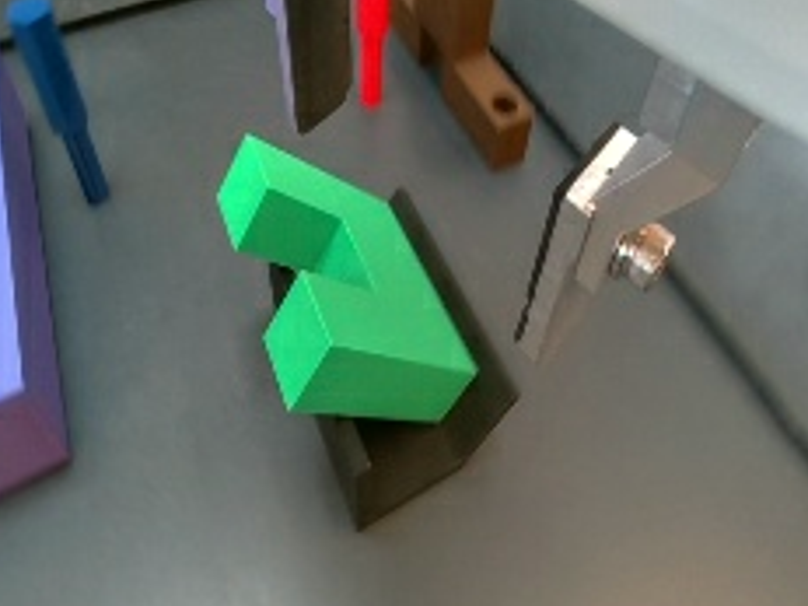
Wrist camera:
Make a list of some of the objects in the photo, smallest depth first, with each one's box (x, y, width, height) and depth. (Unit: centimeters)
- green plastic block: [217, 137, 259, 283], 22.3 cm
- brown bracket: [269, 189, 249, 340], 27.4 cm

